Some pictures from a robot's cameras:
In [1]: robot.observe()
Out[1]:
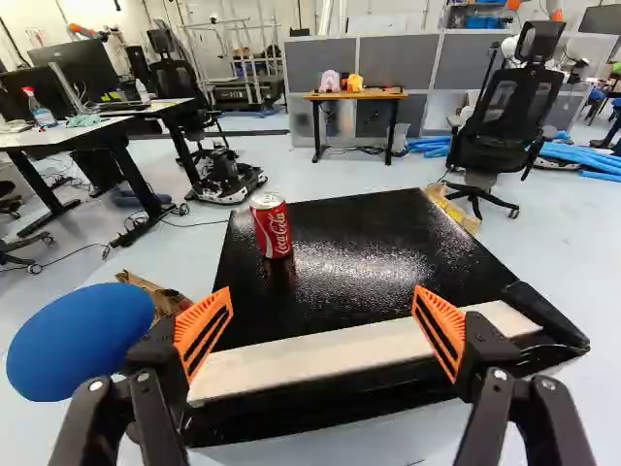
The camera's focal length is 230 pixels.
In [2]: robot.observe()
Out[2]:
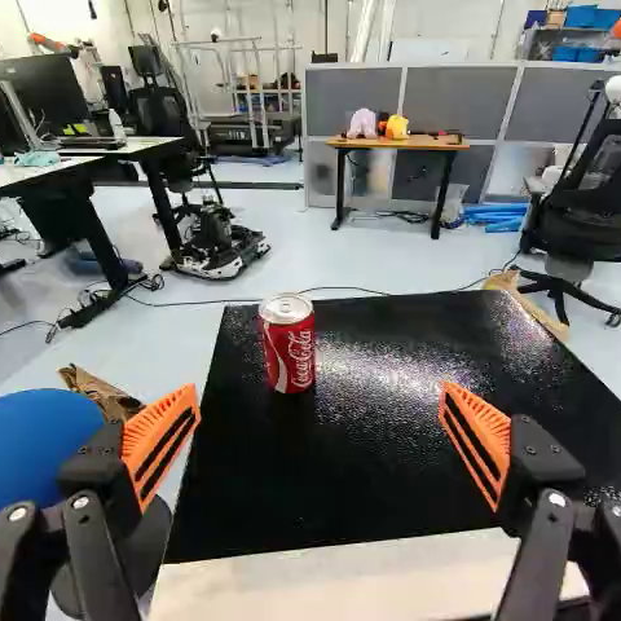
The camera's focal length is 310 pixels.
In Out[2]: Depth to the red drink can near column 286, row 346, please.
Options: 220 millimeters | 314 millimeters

314 millimeters

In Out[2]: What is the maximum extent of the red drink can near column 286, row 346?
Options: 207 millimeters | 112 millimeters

112 millimeters

